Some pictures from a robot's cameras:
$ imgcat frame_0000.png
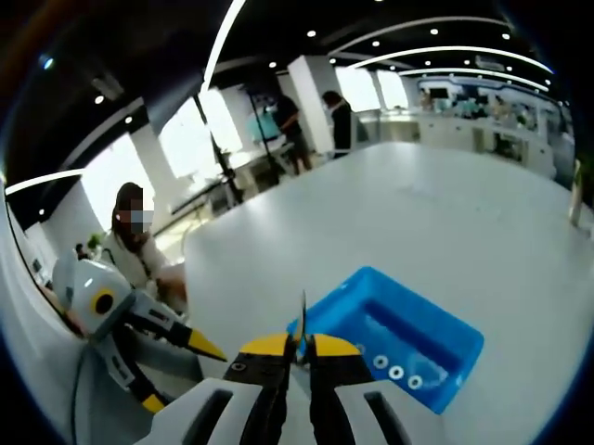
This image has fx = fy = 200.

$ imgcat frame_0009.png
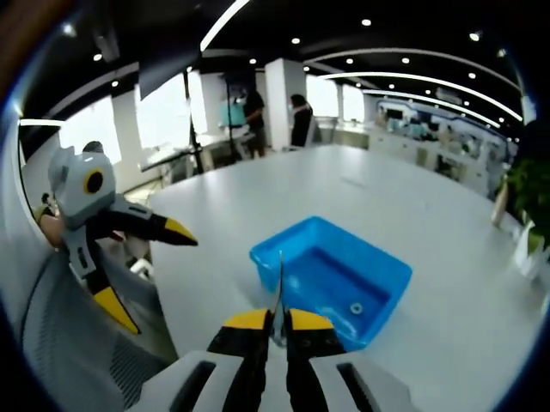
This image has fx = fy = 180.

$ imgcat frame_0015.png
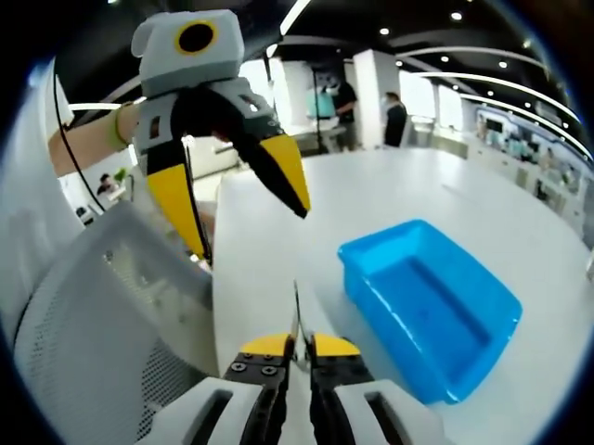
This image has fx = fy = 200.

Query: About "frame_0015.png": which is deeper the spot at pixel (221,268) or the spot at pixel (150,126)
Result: the spot at pixel (221,268)
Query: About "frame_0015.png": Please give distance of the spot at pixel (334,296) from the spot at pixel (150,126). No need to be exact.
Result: approx. 219 millimetres
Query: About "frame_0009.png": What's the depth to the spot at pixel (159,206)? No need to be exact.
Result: approx. 476 millimetres
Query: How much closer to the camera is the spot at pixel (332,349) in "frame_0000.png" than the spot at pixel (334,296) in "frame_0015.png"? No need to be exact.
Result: 117 millimetres
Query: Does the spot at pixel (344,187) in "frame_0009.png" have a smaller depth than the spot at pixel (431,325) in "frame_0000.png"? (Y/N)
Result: N
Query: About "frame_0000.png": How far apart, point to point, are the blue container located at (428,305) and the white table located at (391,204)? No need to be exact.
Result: approx. 318 millimetres
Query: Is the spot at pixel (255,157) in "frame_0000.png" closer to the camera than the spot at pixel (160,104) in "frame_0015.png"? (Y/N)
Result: N
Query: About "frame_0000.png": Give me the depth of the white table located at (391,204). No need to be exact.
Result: approx. 428 millimetres
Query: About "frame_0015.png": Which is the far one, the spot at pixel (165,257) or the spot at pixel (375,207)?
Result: the spot at pixel (375,207)
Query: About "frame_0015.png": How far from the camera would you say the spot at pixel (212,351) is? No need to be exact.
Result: approx. 169 millimetres
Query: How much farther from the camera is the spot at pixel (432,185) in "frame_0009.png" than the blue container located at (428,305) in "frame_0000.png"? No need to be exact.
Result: 360 millimetres
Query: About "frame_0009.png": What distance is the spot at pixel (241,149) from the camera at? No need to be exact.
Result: approx. 2218 millimetres
